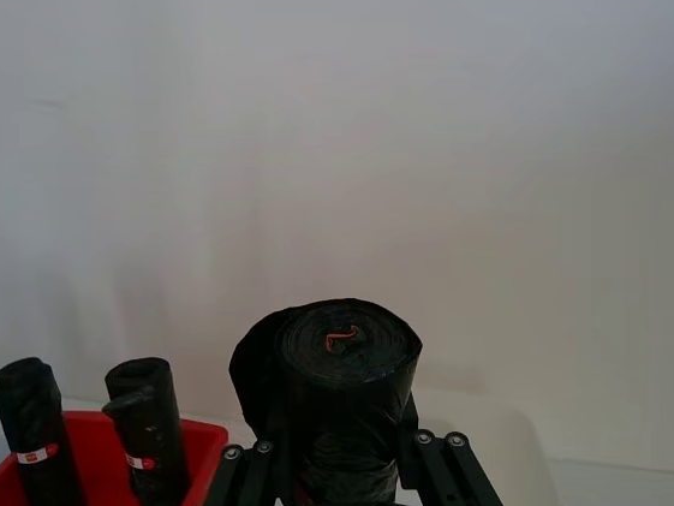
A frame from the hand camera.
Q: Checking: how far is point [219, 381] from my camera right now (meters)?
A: 0.533 meters
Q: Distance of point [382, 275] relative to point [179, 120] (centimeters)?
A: 23.9 centimeters
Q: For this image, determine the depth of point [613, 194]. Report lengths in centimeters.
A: 39.8 centimeters
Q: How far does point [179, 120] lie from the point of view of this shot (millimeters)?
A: 436 millimeters
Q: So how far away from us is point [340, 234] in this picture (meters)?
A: 0.450 meters
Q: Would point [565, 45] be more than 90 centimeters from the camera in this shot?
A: nope
